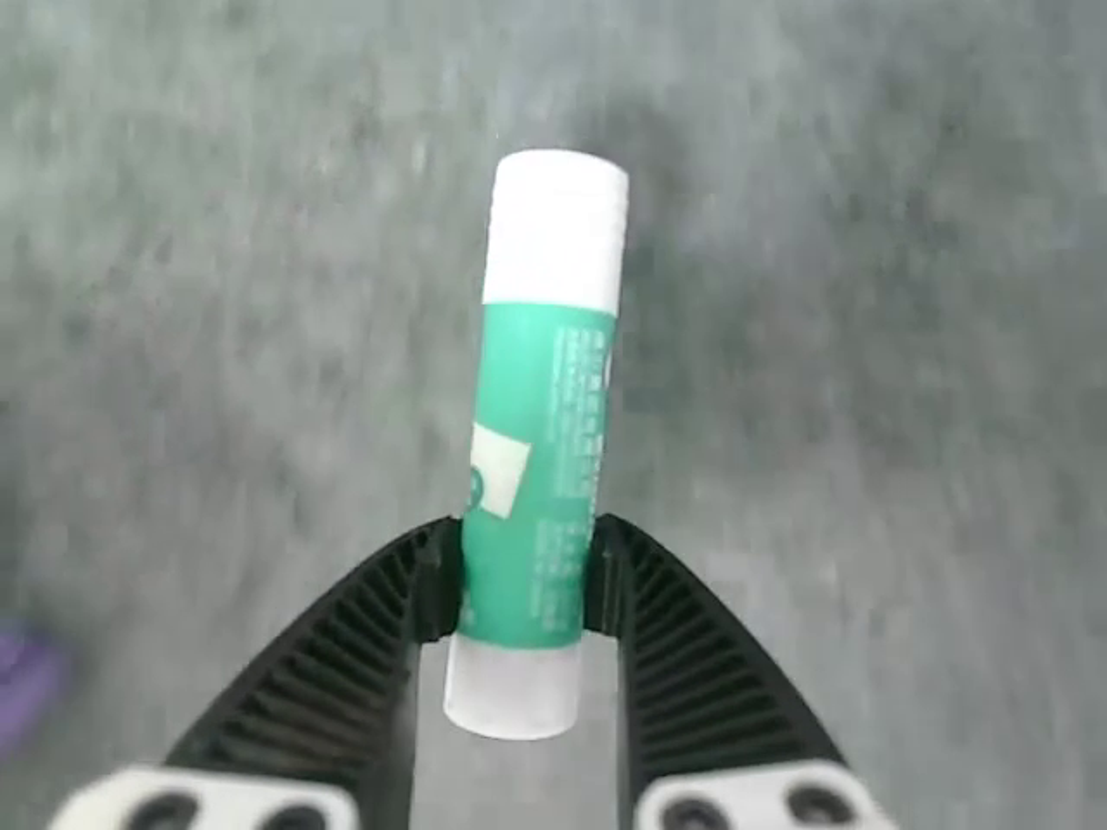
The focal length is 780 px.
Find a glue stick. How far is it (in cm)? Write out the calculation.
Location: (545, 434)
Endpoints: (509, 737), (564, 151)
Apparent span = √((564 - 509)² + (737 - 151)²) = 589 px
Physical span ≈ 9.0 cm
Distance = focal length · physical span / apparent span = 780 · 9.0 / 589 = 11.9 cm
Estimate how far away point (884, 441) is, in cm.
15.1
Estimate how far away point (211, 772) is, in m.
0.076
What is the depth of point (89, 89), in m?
0.143
